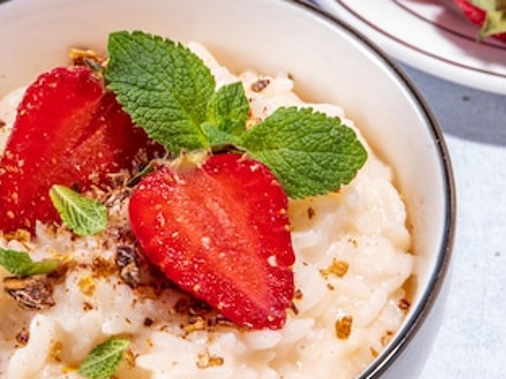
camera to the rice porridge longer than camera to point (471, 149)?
No
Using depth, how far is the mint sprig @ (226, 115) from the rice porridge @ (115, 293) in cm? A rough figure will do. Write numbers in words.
Five centimetres
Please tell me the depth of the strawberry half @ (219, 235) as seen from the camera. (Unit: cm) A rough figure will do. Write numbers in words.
Thirty-five centimetres
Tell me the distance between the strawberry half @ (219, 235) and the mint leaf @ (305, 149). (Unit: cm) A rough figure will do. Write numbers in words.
Three centimetres
